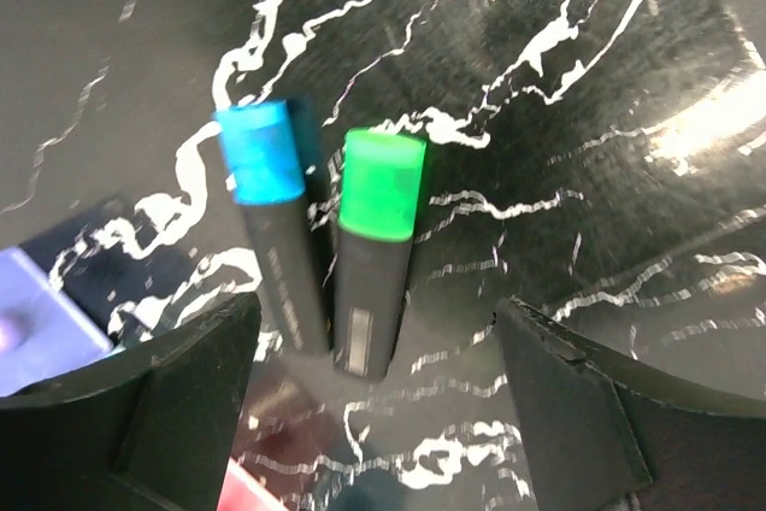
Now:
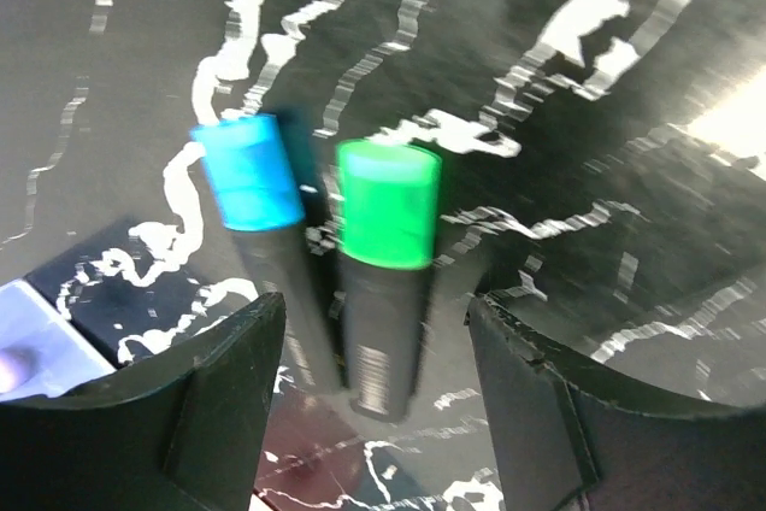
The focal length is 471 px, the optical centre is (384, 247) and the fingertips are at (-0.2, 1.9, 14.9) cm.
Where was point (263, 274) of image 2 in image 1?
[265, 242]
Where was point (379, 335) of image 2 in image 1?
[367, 301]
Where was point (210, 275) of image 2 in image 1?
[208, 247]
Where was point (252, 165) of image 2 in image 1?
[263, 145]
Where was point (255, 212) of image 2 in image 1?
[263, 187]
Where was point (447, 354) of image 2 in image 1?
[425, 320]
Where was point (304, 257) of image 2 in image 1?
[303, 229]
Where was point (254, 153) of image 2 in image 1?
[266, 134]
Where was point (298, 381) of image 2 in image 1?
[287, 345]
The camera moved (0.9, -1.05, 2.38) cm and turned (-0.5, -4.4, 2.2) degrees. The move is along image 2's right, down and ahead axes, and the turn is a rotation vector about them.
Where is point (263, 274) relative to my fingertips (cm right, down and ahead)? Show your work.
In image 1: (265, 242)
Lens distortion: small
Without the rotation = (265, 242) rotated by (0.5, 4.4, -2.2) degrees = (303, 242)
Disparity in x = 303 - 263 = 40 px
Pixels from centre = 303 - 384 = -81 px
Depth = (focal length × move right - pixels from centre × move ahead) / disparity = (471 × 0.9 - (-81) × 2.38) / 40 = (423.9 - (-192.78)) / 40 = 616.68 / 40 = 15.4 cm
Right of the camera = (x - centre x) × depth / focal length = (263 - 384) × 15.4 / 471 = -4.0 cm
Down from the camera = (y - centre y) × depth / focal length = (274 - 247) × 15.4 / 471 = 0.9 cm
Offset = (right, down, depth) - fingertips = (-4.0, 0.9, 15.4) - (-0.2, 1.9, 14.9) = (-3.8, -1.0, 0.5) cm
Would closing now pinch that exact spot? maybe
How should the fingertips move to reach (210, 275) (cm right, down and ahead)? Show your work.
In image 1: (208, 247)
Lens distortion: small
Without the rotation = (208, 247) rotated by (0.5, 4.4, -2.2) degrees = (248, 249)
Disparity in x = 248 - 210 = 38 px
Pixels from centre = 248 - 384 = -136 px
Depth = (focal length × move right - pixels from centre × move ahead) / disparity = (471 × 0.9 - (-136) × 2.38) / 38 = (423.9 - (-323.68)) / 38 = 747.58 / 38 = 19.7 cm
Right of the camera = (x - centre x) × depth / focal length = (210 - 384) × 19.7 / 471 = -7.3 cm
Down from the camera = (y - centre y) × depth / focal length = (275 - 247) × 19.7 / 471 = 1.2 cm
Offset = (right, down, depth) - fingertips = (-7.3, 1.2, 19.7) - (-0.2, 1.9, 14.9) = (-7.1, -0.7, 4.8) cm
Would closing now pinch that exact spot? no
